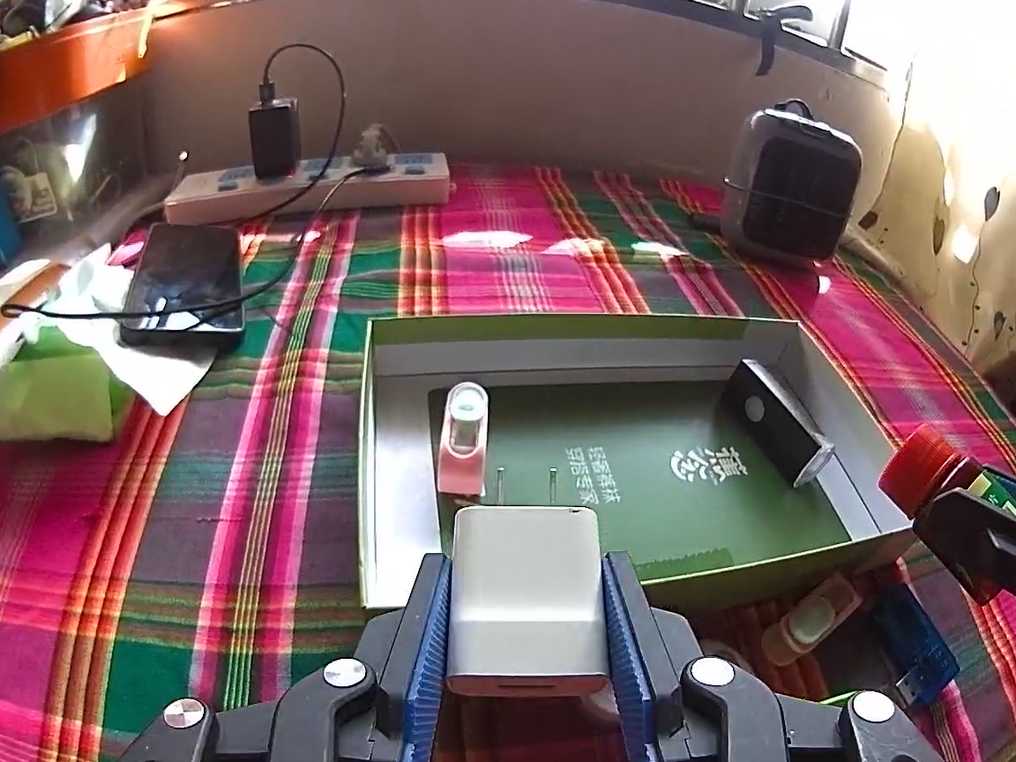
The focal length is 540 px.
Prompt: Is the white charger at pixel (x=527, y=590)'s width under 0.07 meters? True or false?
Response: true

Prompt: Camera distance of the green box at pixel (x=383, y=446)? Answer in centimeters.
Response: 23.2

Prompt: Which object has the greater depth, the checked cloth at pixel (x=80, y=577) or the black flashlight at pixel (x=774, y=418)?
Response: black flashlight

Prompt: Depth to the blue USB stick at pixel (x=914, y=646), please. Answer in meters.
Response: 0.174

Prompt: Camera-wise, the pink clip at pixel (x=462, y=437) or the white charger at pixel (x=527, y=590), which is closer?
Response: white charger

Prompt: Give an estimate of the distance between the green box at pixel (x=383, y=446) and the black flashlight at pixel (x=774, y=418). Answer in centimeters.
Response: 18.5

